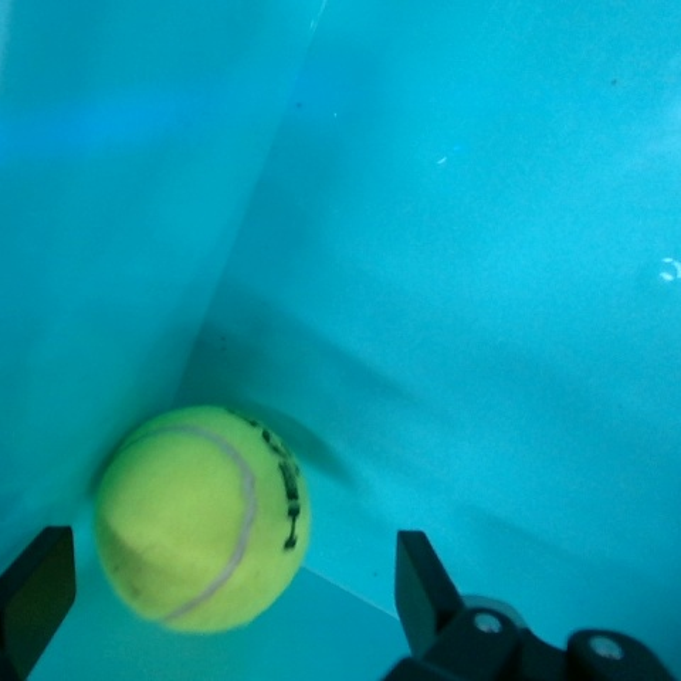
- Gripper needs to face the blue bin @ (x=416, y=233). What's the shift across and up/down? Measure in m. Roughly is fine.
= 0.05 right and 0.09 up
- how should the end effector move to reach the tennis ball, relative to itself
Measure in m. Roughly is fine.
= 0.01 left, 0.02 up and 0.01 back
